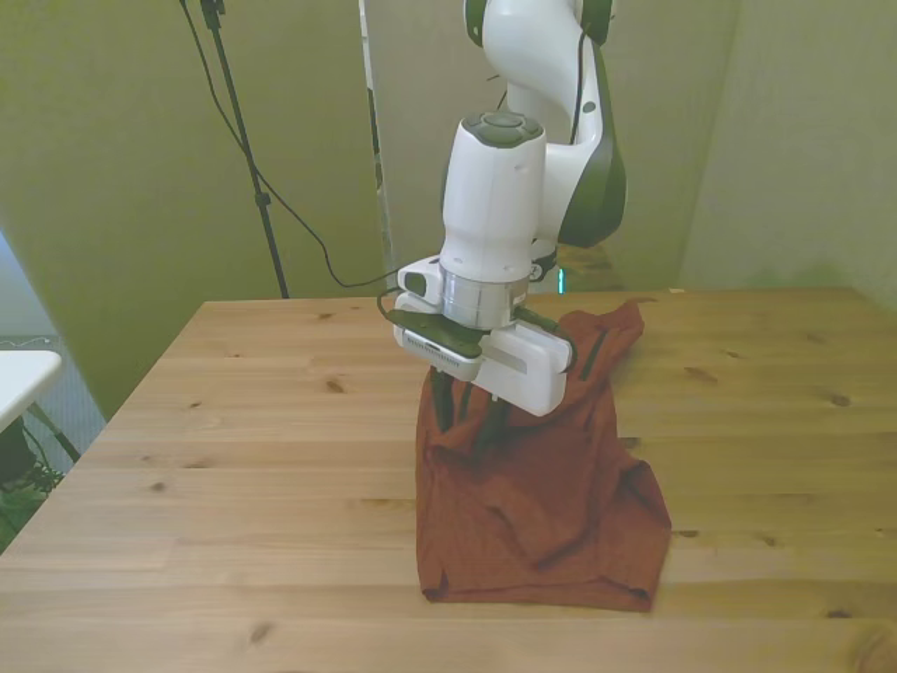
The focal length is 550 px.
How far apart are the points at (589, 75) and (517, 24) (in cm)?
9.9
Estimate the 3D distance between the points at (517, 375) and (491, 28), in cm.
40.2
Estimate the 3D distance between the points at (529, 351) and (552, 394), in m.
0.050
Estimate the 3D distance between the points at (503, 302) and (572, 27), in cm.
33.6
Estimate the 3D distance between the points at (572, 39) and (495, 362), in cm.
36.4
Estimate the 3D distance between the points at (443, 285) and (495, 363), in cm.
9.3
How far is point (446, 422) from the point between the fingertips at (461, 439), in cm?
2.7
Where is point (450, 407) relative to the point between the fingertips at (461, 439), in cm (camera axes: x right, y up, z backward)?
-1.3, 3.7, -0.4
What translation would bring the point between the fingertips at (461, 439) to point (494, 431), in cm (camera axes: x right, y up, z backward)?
3.4, 1.6, 3.7
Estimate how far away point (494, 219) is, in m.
0.461
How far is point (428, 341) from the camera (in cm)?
59.1
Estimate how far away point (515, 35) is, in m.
0.616
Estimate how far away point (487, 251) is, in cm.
47.9
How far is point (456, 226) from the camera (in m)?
0.479
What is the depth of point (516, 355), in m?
0.524
